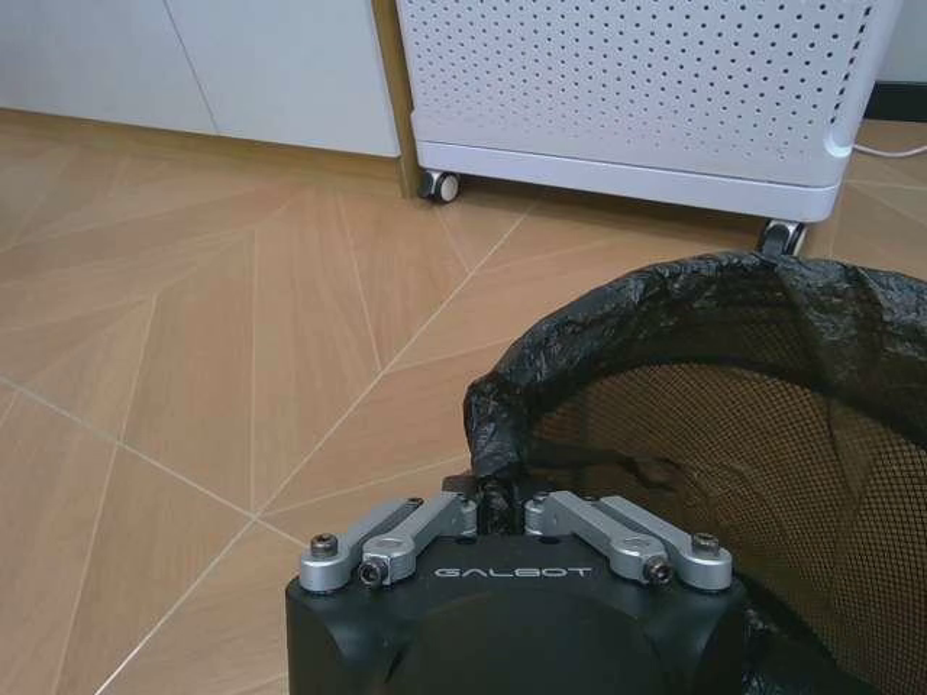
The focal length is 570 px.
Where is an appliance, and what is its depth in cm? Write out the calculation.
Position in the image: (623, 87)
Edges: (413, 125), (859, 125)
Size in the image = 859 - 413 = 446 px
Real size ≈ 53.9 cm
Depth = focal length · real size / size in the image = 570 · 53.9 / 446 = 68.9 cm
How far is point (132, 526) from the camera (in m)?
0.520
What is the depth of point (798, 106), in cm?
56.8
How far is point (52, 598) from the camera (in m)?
0.477
